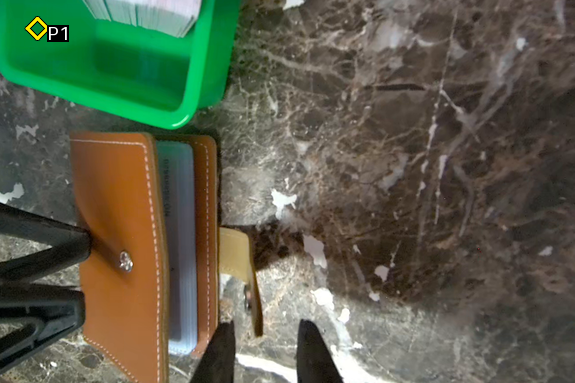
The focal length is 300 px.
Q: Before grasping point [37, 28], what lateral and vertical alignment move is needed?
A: left 96 mm, up 80 mm
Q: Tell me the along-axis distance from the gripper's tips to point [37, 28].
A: 81 mm
